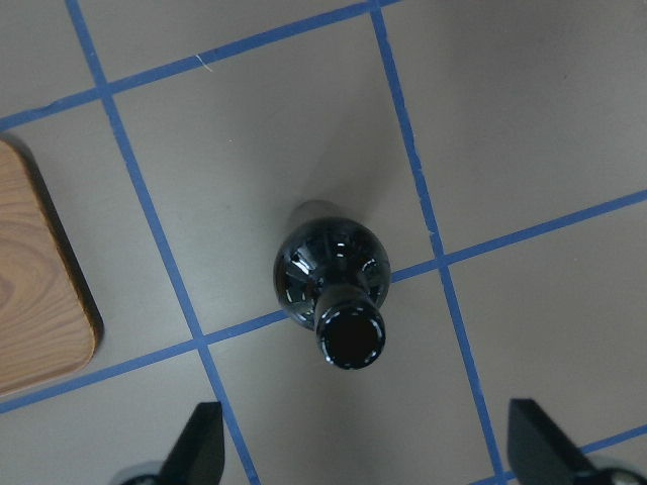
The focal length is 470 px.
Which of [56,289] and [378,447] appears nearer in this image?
[56,289]

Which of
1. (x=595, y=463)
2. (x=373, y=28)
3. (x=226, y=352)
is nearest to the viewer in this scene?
(x=373, y=28)

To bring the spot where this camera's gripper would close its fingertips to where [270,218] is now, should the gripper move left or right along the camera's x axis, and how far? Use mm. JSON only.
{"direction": "left", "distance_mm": 63}

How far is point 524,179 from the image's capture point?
434 mm

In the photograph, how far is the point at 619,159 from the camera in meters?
0.437

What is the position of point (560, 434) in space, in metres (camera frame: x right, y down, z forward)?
(0.061, 0.050, 0.123)

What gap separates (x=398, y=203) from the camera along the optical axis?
0.431 m

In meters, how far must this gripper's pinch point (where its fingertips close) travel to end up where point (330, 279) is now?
0.098

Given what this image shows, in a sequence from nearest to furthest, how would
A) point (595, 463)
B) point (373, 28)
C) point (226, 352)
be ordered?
point (373, 28), point (226, 352), point (595, 463)

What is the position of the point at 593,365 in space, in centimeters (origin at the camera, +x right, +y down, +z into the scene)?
(27.0, 12.2, 47.2)

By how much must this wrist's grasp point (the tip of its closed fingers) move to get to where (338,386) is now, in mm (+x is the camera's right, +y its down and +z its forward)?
(-1, 82, 298)

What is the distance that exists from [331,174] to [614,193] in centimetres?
26.9

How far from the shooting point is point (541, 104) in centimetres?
42.3

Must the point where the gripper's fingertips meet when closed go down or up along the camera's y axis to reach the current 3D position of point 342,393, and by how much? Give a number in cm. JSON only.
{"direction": "down", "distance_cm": 8.9}

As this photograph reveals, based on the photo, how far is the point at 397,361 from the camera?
1.502 ft

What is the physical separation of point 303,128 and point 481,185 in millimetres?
171

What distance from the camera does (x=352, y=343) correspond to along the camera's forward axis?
0.614 feet

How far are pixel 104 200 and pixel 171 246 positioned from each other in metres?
0.069

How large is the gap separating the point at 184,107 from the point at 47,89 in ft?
0.375

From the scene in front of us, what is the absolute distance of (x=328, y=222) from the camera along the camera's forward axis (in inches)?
11.17

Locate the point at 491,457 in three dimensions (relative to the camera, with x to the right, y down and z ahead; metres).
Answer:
(0.171, 0.220, 0.483)

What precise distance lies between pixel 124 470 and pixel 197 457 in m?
0.415

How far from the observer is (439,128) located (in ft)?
1.382

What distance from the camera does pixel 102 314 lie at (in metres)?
0.431

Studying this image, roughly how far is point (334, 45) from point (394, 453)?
39.5 cm

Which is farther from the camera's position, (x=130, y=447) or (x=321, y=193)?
(x=130, y=447)

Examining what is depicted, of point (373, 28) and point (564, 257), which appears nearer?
point (373, 28)
